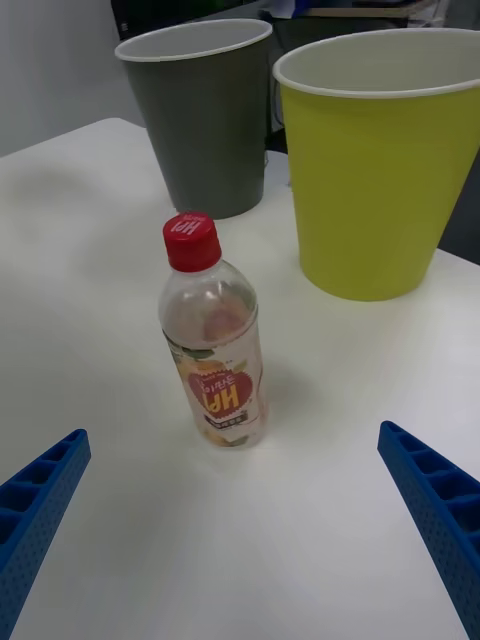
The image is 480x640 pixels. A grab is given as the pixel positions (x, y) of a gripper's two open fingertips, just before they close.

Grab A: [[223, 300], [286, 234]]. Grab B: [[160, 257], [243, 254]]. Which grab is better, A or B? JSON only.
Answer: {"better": "B", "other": "misses"}

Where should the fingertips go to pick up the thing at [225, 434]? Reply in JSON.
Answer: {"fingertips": [[147, 301], [252, 250]]}

